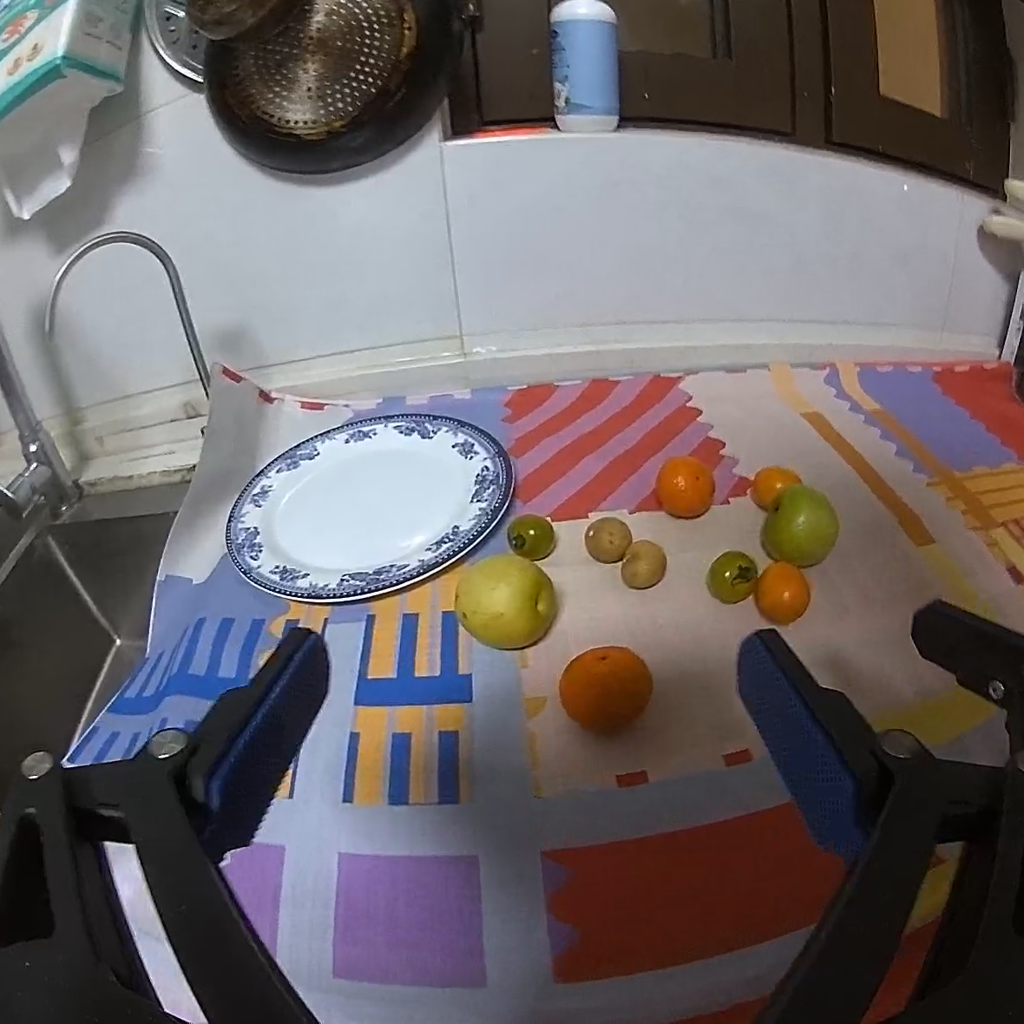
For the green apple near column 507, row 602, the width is 5.0cm.
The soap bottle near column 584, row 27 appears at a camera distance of 32.9cm.
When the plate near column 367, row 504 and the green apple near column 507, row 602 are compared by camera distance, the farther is the plate.
